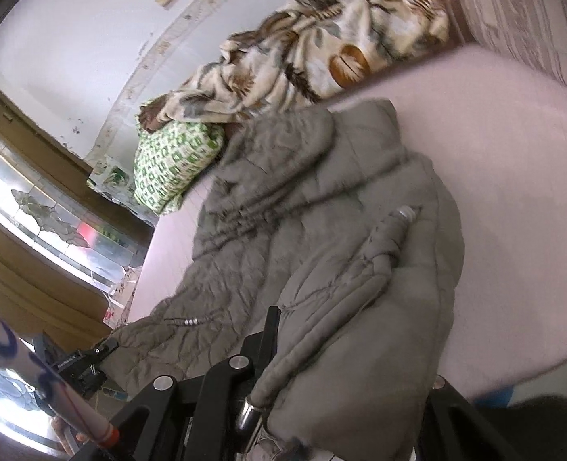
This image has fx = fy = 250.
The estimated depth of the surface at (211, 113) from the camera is sixty-eight centimetres.
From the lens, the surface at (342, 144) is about thirty-six centimetres away.
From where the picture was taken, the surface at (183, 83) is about eighty centimetres away.
